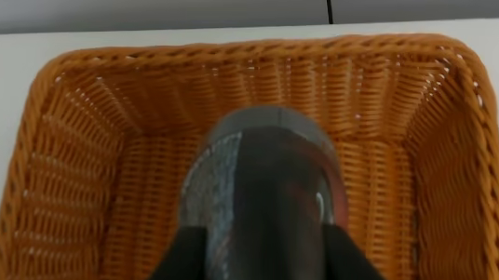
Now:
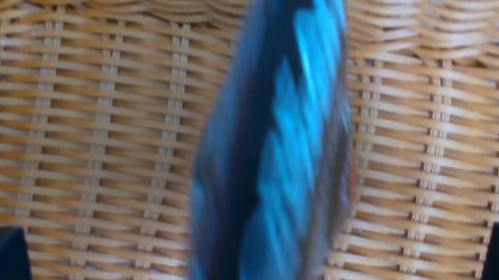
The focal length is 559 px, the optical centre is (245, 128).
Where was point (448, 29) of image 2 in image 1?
[334, 122]
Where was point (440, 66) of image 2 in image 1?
[337, 141]
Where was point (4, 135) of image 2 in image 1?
[132, 197]
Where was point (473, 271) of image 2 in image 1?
[366, 233]
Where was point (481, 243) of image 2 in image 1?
[367, 219]
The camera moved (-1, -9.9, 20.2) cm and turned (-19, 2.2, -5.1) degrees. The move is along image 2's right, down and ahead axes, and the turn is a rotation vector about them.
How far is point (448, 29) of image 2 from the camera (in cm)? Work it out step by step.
Match in image 1: (334, 122)
Lens distortion: small
Without the rotation = (334, 122) rotated by (19, -2.2, 5.1) degrees = (325, -63)
Shift in x = 325 - 448 = -123 px
Pixels from centre = 325 - 245 = 80 px
Depth = (focal length * move right - pixels from centre * move ahead) / shift = (559 * (-1) - 80 * 20.2) / (-123) = (-559 - 1616) / (-123) = -2175 / (-123) = 17.7 cm
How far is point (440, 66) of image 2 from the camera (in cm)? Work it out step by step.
Match in image 1: (337, 141)
Lens distortion: small
Without the rotation = (337, 141) rotated by (19, -2.2, 5.1) degrees = (326, -42)
Shift in x = 326 - 440 = -114 px
Pixels from centre = 326 - 245 = 81 px
Depth = (focal length * move right - pixels from centre * move ahead) / shift = (559 * (-1) - 81 * 20.2) / (-114) = (-559 - 1636.2) / (-114) = -2195.2 / (-114) = 19.3 cm
